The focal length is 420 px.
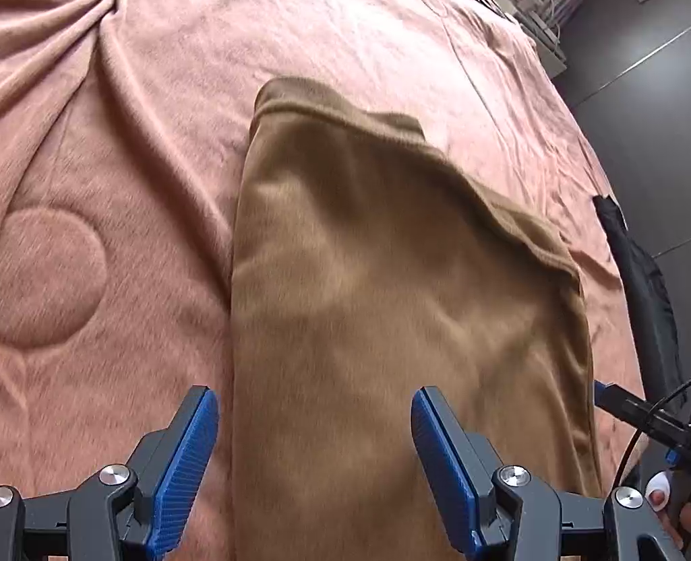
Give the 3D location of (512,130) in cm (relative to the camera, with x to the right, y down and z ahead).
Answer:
(19.9, -17.6, 44.0)

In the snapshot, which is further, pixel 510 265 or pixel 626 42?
pixel 626 42

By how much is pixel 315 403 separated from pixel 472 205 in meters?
0.14

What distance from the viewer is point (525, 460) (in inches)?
7.54

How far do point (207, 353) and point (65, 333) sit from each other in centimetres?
5.3

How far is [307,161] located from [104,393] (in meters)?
0.12

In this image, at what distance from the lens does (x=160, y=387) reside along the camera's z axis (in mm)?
131

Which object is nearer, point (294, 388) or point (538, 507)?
point (538, 507)

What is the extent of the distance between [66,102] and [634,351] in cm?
64.2

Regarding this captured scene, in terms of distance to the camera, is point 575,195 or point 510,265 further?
point 575,195

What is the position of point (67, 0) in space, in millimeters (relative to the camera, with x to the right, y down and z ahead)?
(-158, -167, 160)

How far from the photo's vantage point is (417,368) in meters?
0.17

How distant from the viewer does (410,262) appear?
195 mm

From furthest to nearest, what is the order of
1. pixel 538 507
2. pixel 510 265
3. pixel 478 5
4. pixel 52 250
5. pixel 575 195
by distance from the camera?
pixel 478 5, pixel 575 195, pixel 510 265, pixel 52 250, pixel 538 507

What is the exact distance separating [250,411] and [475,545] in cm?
8.9

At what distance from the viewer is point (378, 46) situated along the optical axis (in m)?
0.33

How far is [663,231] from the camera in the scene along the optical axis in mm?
1217

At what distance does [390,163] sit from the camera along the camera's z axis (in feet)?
0.63

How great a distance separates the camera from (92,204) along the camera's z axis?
13.8 cm

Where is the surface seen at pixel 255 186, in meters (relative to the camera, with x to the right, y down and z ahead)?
(-0.036, -0.038, 0.163)

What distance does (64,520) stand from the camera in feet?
0.19

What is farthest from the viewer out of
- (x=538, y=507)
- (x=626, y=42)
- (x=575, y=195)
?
(x=626, y=42)

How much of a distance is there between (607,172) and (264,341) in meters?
1.72
